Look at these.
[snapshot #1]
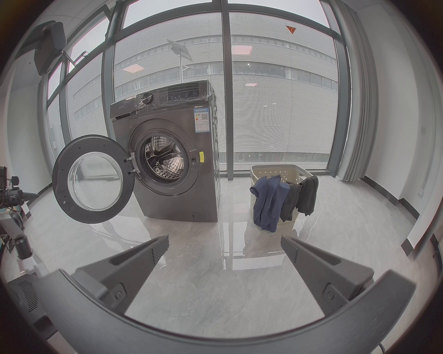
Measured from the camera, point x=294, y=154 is 136 cm away.
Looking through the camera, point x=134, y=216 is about 85 cm away.
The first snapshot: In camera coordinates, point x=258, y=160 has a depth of 141 cm.
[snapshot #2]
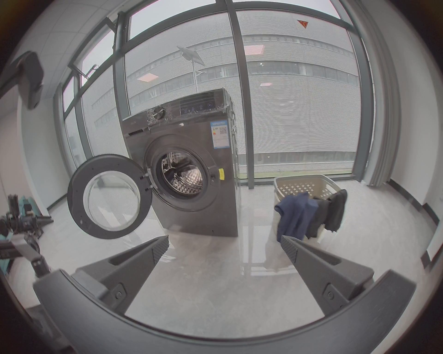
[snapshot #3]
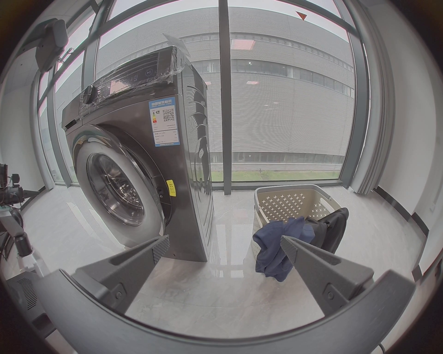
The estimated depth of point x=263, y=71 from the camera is 74 cm.
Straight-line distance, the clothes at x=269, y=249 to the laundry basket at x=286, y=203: 35 cm.
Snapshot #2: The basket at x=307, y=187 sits 71 cm from the camera.
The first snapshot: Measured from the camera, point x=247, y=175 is 140 cm away.
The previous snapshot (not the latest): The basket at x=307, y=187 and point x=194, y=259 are 87 cm apart.
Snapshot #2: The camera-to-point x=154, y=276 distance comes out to 51 cm.
